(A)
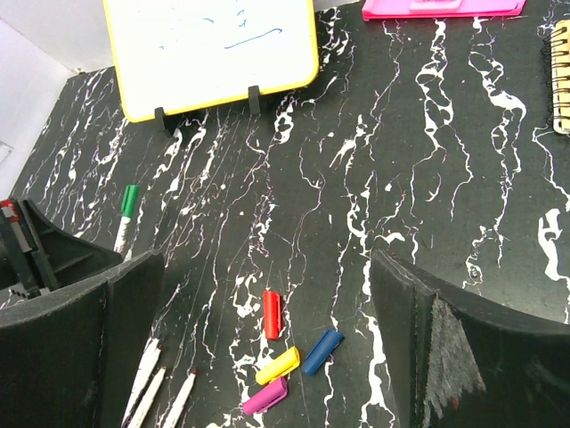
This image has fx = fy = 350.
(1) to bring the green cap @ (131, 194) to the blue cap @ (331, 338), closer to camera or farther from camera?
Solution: closer
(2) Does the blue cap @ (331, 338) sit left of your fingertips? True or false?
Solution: false
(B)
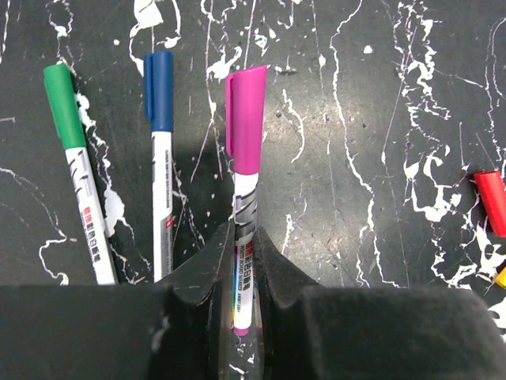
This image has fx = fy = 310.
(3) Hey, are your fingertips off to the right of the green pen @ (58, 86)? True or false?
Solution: true
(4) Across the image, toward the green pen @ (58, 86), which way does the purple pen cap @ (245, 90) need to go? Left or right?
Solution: left
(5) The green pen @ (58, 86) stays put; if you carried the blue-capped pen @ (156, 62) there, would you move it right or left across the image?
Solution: left
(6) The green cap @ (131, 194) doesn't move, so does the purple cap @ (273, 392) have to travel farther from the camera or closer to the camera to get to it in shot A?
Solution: farther
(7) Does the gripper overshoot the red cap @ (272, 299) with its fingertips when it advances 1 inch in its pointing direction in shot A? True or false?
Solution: false
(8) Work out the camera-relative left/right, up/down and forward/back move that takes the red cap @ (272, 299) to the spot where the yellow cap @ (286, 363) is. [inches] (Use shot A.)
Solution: right by 0.5 inches / down by 1.8 inches / back by 1.1 inches
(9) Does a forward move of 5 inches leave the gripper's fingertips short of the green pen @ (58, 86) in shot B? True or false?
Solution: false
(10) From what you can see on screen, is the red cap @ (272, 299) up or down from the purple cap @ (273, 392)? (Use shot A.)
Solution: up
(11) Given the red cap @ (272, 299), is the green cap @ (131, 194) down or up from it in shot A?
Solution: up
